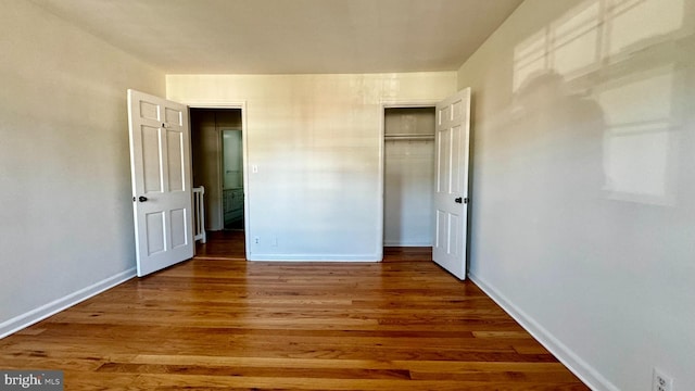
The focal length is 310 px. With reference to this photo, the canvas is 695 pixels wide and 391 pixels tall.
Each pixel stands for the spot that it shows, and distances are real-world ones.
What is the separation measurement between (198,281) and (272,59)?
2.60m

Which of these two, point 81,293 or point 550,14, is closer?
point 550,14

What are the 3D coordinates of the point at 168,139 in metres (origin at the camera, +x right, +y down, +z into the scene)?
(-2.17, -0.68, 3.74)

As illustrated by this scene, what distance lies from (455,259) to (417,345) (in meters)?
1.60

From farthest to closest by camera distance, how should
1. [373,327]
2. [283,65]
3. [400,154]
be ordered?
[400,154] > [283,65] > [373,327]

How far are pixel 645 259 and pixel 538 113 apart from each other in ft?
3.88

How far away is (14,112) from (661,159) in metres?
3.91

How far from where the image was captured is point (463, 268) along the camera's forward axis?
3354 mm

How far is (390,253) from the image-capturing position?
14.9 ft

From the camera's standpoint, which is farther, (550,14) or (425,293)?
(425,293)

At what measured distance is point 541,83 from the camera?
2.15 m

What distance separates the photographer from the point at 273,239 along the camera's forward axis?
4.18 metres

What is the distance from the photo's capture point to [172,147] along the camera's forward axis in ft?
12.5

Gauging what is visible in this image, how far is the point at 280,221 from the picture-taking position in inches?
164

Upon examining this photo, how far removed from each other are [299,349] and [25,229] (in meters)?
2.28

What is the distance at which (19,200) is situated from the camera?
229cm

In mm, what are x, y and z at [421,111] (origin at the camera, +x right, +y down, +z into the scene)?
(1180, -1335, 4887)

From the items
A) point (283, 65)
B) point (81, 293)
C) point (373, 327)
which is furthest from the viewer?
point (283, 65)

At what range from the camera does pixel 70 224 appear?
2.71 meters

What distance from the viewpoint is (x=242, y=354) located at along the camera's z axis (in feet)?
6.61

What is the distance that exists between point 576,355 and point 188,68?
4604mm

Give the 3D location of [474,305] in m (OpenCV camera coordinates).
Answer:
(1.13, 0.98, 2.75)

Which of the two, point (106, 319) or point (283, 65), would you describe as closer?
point (106, 319)
